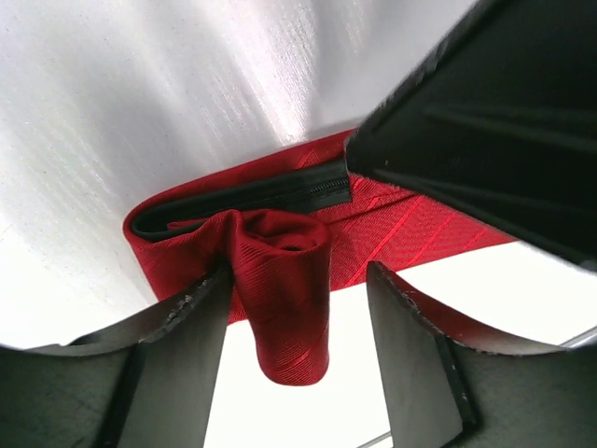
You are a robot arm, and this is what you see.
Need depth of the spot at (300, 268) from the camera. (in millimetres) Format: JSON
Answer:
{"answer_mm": 118}
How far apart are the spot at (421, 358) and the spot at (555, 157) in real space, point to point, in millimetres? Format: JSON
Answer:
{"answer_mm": 52}
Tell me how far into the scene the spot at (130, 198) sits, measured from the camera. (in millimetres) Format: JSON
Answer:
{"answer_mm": 141}
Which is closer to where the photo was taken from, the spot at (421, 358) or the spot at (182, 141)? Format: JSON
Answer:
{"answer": "spot at (421, 358)"}
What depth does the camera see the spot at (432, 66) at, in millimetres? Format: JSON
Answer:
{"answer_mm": 79}
